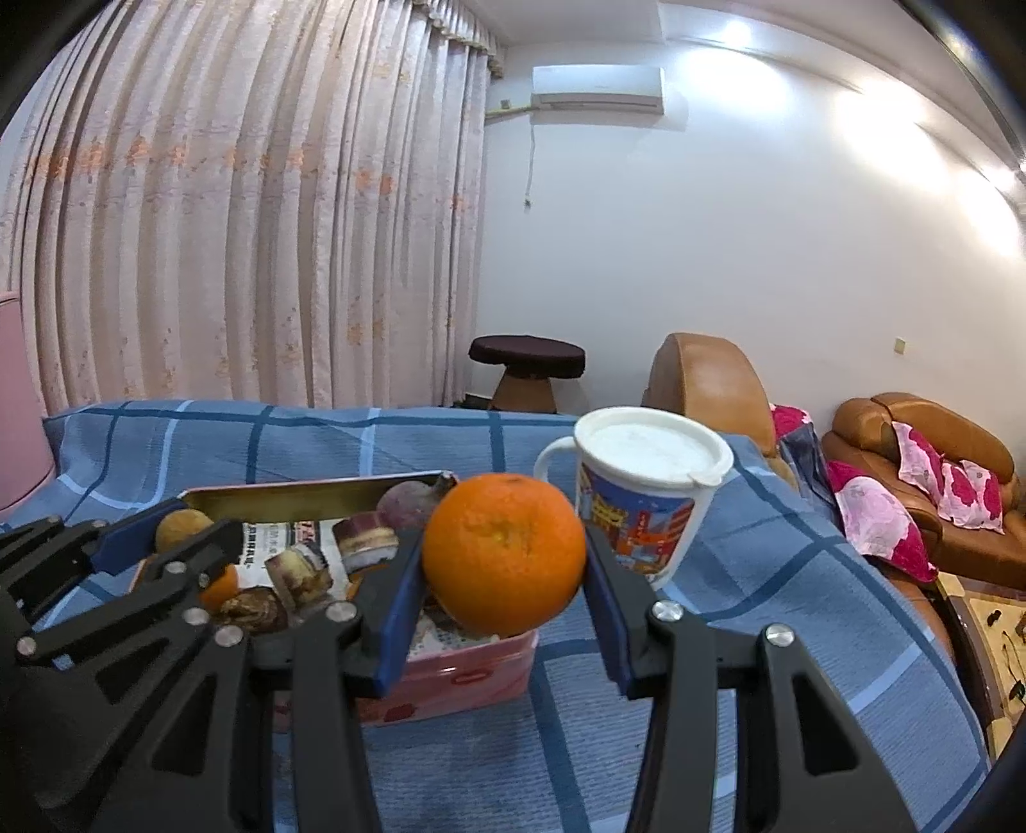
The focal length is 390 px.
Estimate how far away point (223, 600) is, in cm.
16.5
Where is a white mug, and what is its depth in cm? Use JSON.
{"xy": [649, 475], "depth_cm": 18.7}
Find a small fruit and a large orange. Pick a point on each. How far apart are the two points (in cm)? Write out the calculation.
Small fruit: at (179, 525), depth ~ 11.2 cm
Large orange: at (504, 542), depth ~ 9.4 cm
Difference in the image plane ~ 12.5 cm
Depth difference = 11.2 - 9.4 = 1.8 cm
Straight-line distance = sqrt(difference in the image plane**2 + depth difference**2) = sqrt(12.5**2 + 1.8**2) = 12.6 cm
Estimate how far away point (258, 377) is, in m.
1.232
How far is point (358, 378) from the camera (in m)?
1.699
